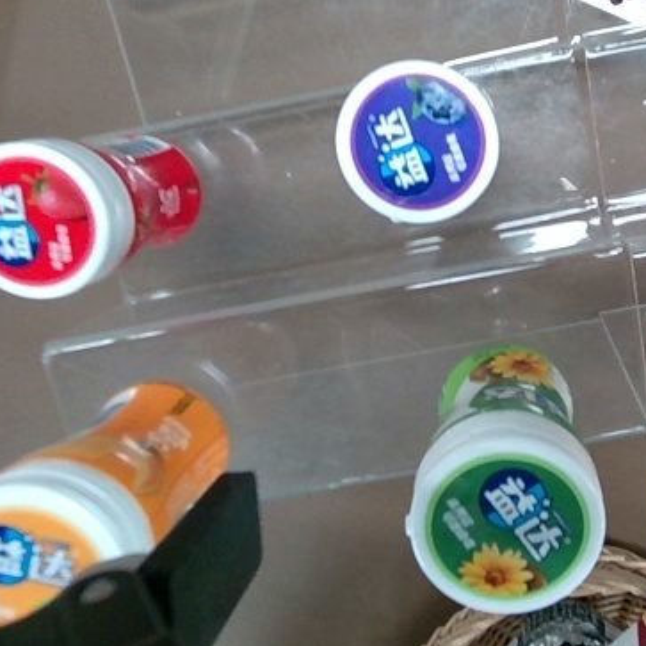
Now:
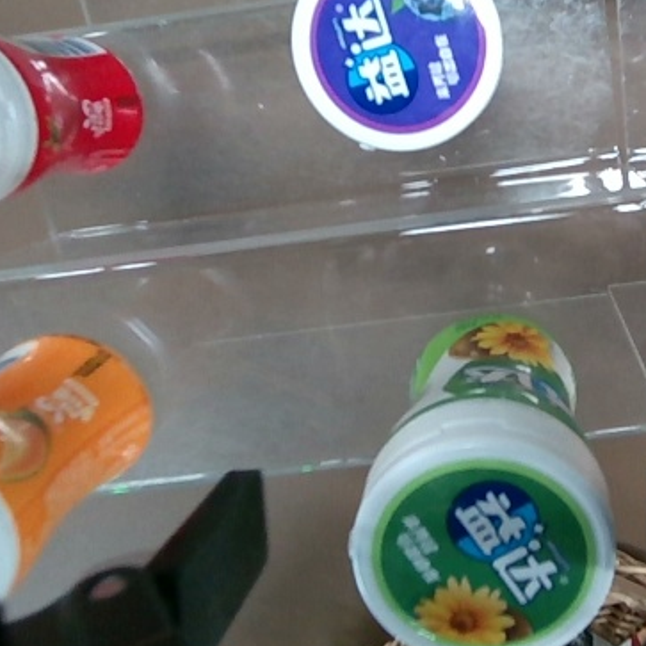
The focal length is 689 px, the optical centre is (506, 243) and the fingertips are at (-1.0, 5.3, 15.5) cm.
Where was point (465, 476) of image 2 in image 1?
[490, 466]
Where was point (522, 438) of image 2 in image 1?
[531, 437]
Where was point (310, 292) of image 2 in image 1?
[350, 335]
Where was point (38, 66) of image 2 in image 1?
[129, 168]
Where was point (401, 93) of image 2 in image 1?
[422, 179]
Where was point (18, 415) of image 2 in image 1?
[137, 446]
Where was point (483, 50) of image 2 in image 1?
[483, 142]
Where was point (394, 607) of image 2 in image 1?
[444, 571]
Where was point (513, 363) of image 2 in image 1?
[520, 383]
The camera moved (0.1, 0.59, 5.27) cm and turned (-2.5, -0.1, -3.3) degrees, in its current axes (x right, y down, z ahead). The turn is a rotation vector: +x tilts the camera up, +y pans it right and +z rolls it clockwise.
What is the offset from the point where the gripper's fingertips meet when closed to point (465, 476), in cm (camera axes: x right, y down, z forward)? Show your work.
Match in image 1: (490, 466)
Lens distortion: small
Without the rotation = (490, 466) rotated by (2.5, 0.1, 3.3) degrees = (480, 432)
Parallax in y = 432 - 476 = -44 px
Pixels from centre = 432 - 243 = 189 px
Depth = (focal length * move down - pixels from centre * move ahead) / parallax = (689 * 0.59 - 189 * 5.27) / (-44) = (406.51 - 996.03) / (-44) = -589.52 / (-44) = 13.4 cm
Right of the camera = (x - centre x) * depth / focal length = (465 - 506) * 13.4 / 689 = -0.8 cm
Down from the camera = (y - centre y) * depth / focal length = (476 - 243) * 13.4 / 689 = 4.5 cm
Offset = (right, down, depth) - fingertips = (-0.8, 4.5, 13.4) - (-1.0, 5.3, 15.5) = (0.2, -0.8, -2.1) cm
Between the fingers? maybe
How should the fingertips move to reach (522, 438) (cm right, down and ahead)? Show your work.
Match in image 1: (531, 437)
Lens distortion: small
Without the rotation = (531, 437) rotated by (2.5, 0.1, 3.3) degrees = (522, 406)
Parallax in y = 406 - 438 = -32 px
Pixels from centre = 406 - 243 = 163 px
Depth = (focal length * move down - pixels from centre * move ahead) / parallax = (689 * 0.59 - 163 * 5.27) / (-32) = (406.51 - 859.01) / (-32) = -452.5 / (-32) = 14.1 cm
Right of the camera = (x - centre x) * depth / focal length = (522 - 506) * 14.1 / 689 = 0.3 cm
Down from the camera = (y - centre y) * depth / focal length = (438 - 243) * 14.1 / 689 = 4.0 cm
Offset = (right, down, depth) - fingertips = (0.3, 4.0, 14.1) - (-1.0, 5.3, 15.5) = (1.3, -1.3, -1.4) cm
Between the fingers? maybe
